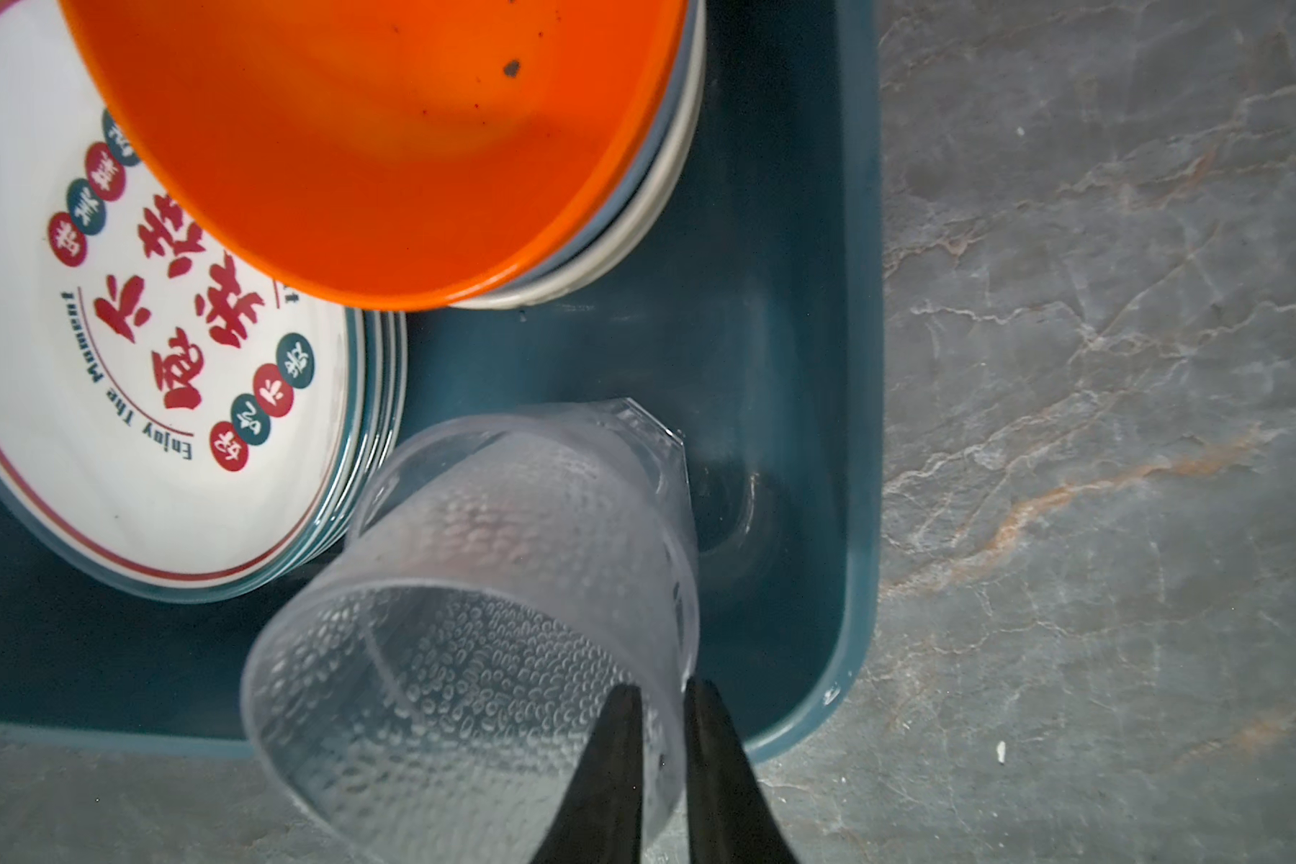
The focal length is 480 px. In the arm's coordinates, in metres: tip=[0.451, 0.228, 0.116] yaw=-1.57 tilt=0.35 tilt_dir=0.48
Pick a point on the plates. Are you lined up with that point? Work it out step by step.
Plates: at (173, 464)
Going straight down, the gripper lands at: (696, 526)
Gap right in the picture ≈ -0.209 m
Gap up in the picture ≈ 0.021 m
Picture right, in the arm's axes = (cos(yaw), sin(yaw)) = (cos(-1.57), sin(-1.57)) = (0.001, -1.000)
Picture up, in the arm's axes = (-sin(yaw), cos(yaw)) = (1.000, 0.001)
Move = gap right × picture right + gap up × picture up = -0.209 × (0.001, -1.000) + 0.021 × (1.000, 0.001) = (0.021, 0.209) m
Target = tip + move = (0.451, 0.228) + (0.021, 0.209) = (0.472, 0.437) m
Length of the move = √(0.021² + 0.209²) = 0.210 m
Lined up (within 0.02 m)? 0.210 ≥ 0.02, so no
